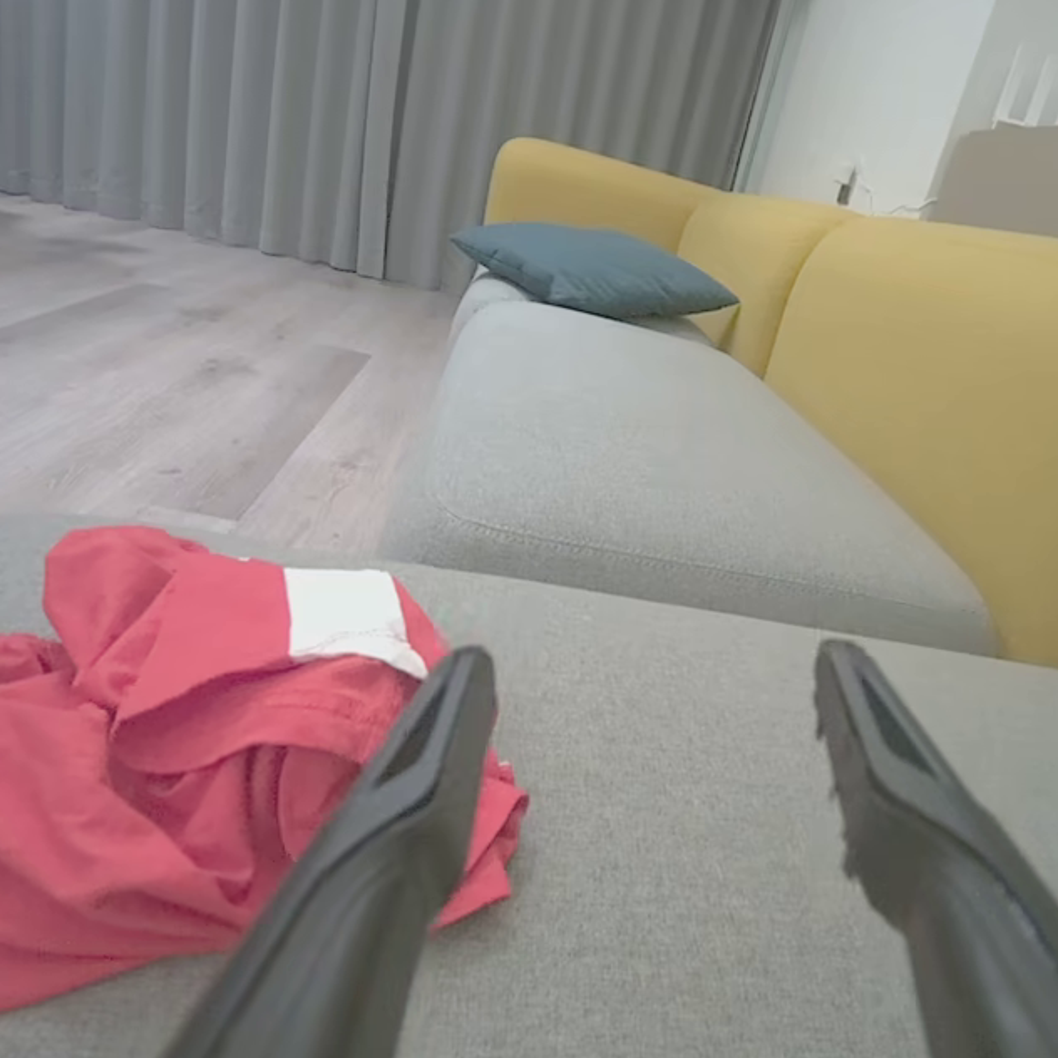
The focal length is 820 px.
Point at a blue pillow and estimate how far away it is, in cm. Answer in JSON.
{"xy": [591, 272], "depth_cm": 164.9}
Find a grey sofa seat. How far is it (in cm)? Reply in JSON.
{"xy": [621, 472], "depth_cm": 74.3}
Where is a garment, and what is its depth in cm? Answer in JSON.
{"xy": [86, 785], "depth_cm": 20.7}
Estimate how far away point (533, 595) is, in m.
0.47
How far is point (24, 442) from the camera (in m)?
1.28
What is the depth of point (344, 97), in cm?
315.5
